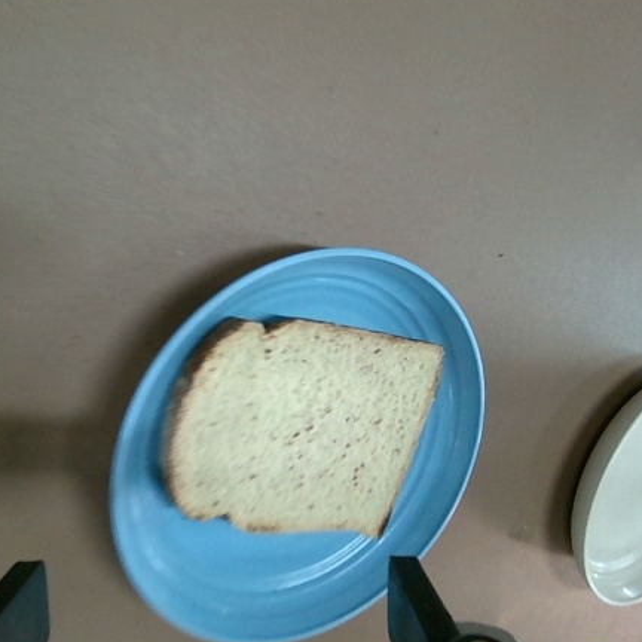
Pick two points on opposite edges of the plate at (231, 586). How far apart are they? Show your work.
True span ≈ 19.5 cm
Opposite edges: (142, 595), (451, 295)
Span in pixels = √((451 − 142)² + (595 − 295)²) = 431 px
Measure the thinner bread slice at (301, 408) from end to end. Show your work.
True span ≈ 10.2 cm
Opposite edges: (280, 531), (317, 323)
Span in pixels = √((317 − 280)² + (531 − 323)²) = 211 px
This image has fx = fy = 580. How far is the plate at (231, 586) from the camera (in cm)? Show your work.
Depth = focal length × true span / span in pixels = 580 × 19.5 / 431 = 26.2 cm
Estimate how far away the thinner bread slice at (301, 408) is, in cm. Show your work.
Depth = focal length × true span / span in pixels = 580 × 10.2 / 211 = 28.0 cm
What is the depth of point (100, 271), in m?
0.225
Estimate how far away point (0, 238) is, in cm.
20.6
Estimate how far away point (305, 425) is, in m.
0.271
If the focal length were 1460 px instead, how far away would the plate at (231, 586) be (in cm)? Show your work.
Depth = focal length × true span / span in pixels = 1460 × 19.5 / 431 = 66.1 cm
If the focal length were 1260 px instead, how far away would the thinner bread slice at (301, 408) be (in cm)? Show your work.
Depth = focal length × true span / span in pixels = 1260 × 10.2 / 211 = 60.9 cm
